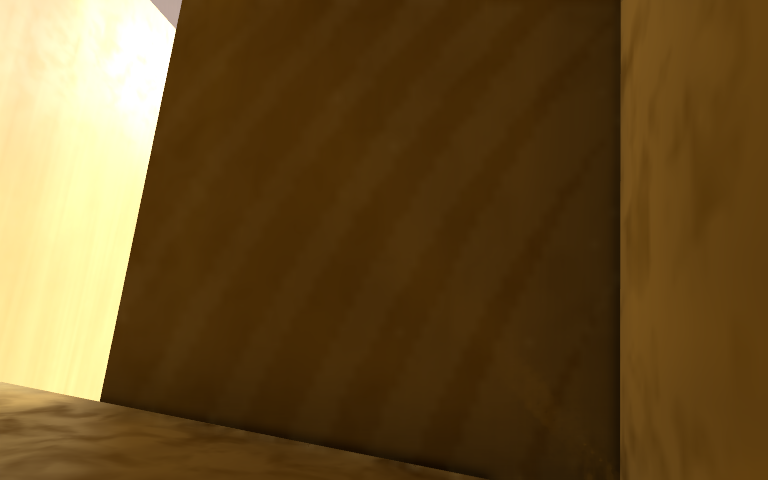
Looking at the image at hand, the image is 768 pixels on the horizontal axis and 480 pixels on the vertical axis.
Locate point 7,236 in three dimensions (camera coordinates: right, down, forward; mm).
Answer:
(-420, -4, 496)

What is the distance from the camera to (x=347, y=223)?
251mm

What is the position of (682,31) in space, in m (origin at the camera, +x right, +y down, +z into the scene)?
(0.080, -0.056, 0.120)

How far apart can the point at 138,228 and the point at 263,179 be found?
9.6 cm

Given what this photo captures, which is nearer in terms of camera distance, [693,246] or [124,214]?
[693,246]

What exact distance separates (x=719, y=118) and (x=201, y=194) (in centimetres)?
26.9

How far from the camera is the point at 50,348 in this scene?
0.561 metres

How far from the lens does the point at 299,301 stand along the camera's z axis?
250mm

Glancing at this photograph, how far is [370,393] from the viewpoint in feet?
0.745

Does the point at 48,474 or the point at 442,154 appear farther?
the point at 442,154

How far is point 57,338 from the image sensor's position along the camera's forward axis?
570mm

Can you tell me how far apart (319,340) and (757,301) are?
0.198m

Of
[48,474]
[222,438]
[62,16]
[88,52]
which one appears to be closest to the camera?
[48,474]

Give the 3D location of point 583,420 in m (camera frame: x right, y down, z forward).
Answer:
(0.088, 0.080, 0.197)

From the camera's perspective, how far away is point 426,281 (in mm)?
230

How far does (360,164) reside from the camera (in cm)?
25.6

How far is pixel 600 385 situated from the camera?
0.647 feet

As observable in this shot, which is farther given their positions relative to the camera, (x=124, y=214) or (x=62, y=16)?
(x=124, y=214)

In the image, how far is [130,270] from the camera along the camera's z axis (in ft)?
0.953

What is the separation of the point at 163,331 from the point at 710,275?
0.905 feet

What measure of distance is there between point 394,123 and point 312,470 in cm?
18.1

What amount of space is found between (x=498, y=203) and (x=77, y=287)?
1.975ft

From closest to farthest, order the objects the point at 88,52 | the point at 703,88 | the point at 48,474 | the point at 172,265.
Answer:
the point at 703,88 → the point at 48,474 → the point at 172,265 → the point at 88,52
